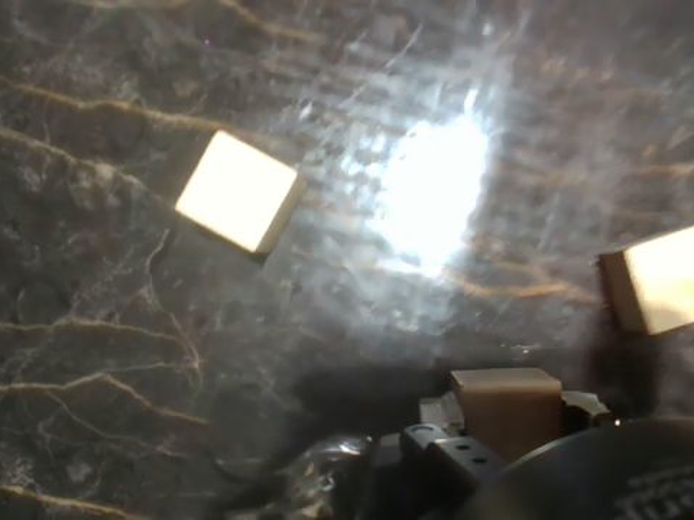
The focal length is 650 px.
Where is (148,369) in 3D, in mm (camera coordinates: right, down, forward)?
(-74, 41, 250)

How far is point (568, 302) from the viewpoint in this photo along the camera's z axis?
0.242 m

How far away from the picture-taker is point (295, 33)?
248 millimetres

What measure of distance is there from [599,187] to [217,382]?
161mm

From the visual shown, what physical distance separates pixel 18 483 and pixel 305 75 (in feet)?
0.609

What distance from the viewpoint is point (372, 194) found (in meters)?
0.247

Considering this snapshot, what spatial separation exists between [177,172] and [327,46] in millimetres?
73

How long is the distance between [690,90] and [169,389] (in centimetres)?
22.5

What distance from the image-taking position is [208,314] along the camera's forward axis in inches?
9.81

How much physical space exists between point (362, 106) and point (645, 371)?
0.147 metres

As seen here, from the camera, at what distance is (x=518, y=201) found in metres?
0.244

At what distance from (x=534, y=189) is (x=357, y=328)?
0.085 meters

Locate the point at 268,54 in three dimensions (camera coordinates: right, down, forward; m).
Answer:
(-0.029, -0.077, 0.249)

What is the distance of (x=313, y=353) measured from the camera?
0.247 m

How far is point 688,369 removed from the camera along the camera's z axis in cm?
23.9

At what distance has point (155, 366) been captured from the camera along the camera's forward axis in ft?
0.821

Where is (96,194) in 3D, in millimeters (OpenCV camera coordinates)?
(-93, -24, 252)

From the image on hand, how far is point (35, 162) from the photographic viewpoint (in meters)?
0.253
